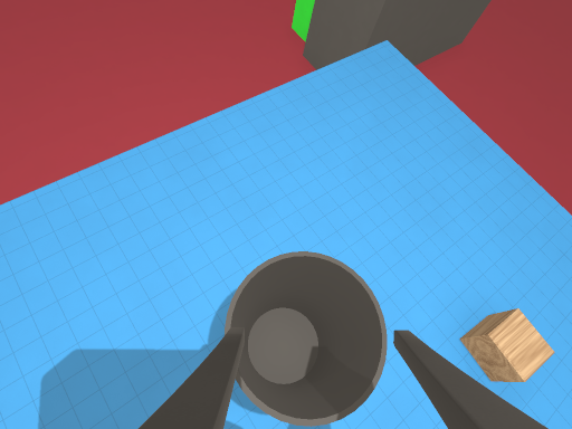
Operator: How far back from the lens is the point at column 366, row 410?
(1) 14.4 centimetres (2) 26.8 centimetres
Robot: 2
Operator: Please give distance of the cup near column 307, row 339 from the block near column 507, row 346.
(1) 31.2 centimetres (2) 15.6 centimetres
Robot: 2
Operator: How far is the point at column 496, row 129 beyond the cup near column 307, row 339 as seen from the camera?
(1) 129.7 centimetres (2) 264.6 centimetres
Robot: 1
Operator: Which is farther away in this picture, the point at column 544, row 55 or the block near column 507, row 346?
(1) the point at column 544, row 55 (2) the block near column 507, row 346
Robot: 1
Operator: Could you figure out which of the point at column 516, row 288 and the point at column 539, row 38 is farther away?
(1) the point at column 539, row 38 (2) the point at column 516, row 288
Robot: 1
Operator: How much distance separates the camera from the point at column 236, row 110?
(1) 37.7 centimetres (2) 20.5 centimetres
Robot: 1
Operator: Compute the depth of the point at column 438, row 133 in camera coordinates.
(1) 28.4 centimetres (2) 40.7 centimetres
Robot: 2
